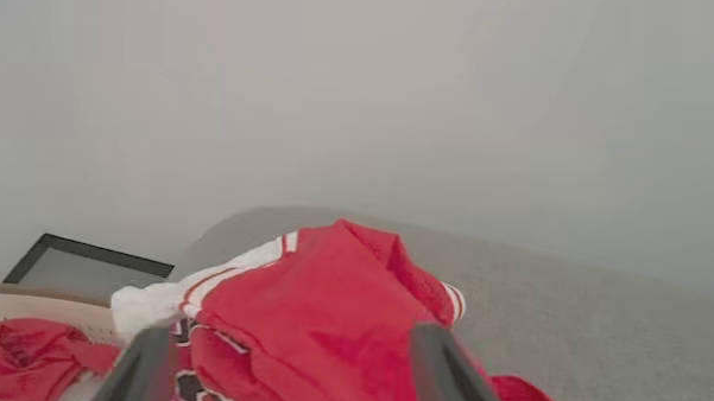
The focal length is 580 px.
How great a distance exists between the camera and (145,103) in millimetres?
661

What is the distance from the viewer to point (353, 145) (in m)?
0.629

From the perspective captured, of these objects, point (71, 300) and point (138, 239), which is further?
point (138, 239)

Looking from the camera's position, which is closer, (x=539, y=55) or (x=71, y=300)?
(x=539, y=55)

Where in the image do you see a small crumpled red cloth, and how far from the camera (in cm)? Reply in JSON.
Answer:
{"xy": [30, 363], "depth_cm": 59.0}

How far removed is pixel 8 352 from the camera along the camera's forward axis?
0.587 m

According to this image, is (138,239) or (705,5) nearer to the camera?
(705,5)

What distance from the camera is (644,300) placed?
0.437 meters

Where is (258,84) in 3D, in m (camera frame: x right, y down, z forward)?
(-0.102, -0.117, 0.612)

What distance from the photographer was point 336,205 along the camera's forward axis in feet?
2.234

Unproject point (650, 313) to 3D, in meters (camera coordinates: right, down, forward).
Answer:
(0.207, 0.081, 0.424)

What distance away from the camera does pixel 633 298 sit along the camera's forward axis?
0.438 meters

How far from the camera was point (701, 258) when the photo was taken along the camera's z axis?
0.617 metres

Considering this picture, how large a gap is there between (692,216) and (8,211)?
32.12 inches

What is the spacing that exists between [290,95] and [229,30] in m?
0.085

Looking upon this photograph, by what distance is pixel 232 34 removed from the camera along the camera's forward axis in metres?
0.585

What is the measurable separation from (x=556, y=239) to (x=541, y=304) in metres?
0.239

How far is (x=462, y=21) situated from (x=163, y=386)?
19.34 inches
